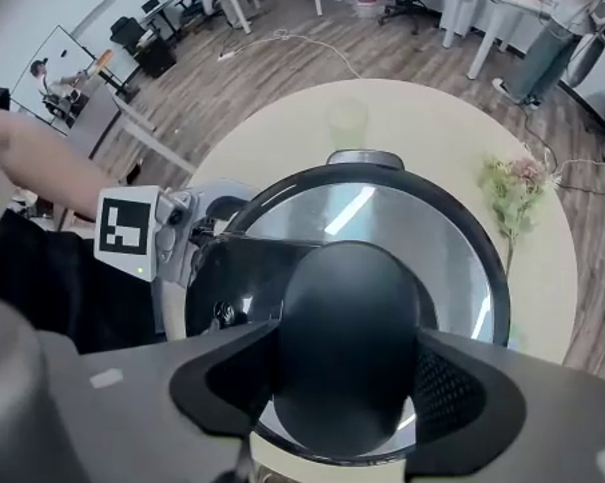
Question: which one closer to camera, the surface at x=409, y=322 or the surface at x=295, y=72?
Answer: the surface at x=409, y=322

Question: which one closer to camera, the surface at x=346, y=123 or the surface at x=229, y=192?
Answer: the surface at x=229, y=192

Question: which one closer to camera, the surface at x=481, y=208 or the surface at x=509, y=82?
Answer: the surface at x=481, y=208

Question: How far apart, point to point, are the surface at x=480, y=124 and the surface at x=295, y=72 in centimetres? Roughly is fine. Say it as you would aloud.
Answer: one hundred eighty-four centimetres

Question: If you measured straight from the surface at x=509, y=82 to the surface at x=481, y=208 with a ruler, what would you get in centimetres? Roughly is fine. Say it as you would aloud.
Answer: one hundred eighty centimetres

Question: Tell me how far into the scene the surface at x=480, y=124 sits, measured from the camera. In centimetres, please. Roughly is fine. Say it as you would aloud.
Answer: thirty-three centimetres

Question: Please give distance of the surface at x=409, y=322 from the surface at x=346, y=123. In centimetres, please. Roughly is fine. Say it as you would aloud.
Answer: thirty-seven centimetres

